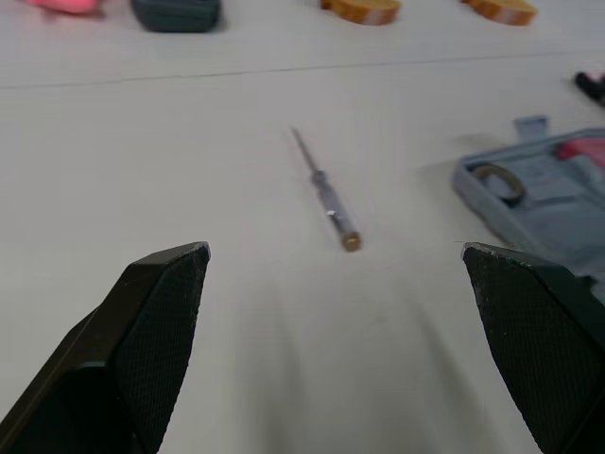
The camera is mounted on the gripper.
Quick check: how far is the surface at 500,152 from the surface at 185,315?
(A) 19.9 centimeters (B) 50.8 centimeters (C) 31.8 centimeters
(C) 31.8 centimeters
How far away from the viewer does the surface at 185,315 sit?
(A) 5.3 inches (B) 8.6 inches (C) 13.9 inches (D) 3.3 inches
(D) 3.3 inches
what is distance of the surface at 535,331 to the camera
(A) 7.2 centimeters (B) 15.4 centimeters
(A) 7.2 centimeters
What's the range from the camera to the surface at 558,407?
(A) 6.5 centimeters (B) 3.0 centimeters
(A) 6.5 centimeters
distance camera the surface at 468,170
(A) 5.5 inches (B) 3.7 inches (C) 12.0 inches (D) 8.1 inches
(C) 12.0 inches
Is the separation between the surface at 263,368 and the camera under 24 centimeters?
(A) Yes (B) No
(A) Yes
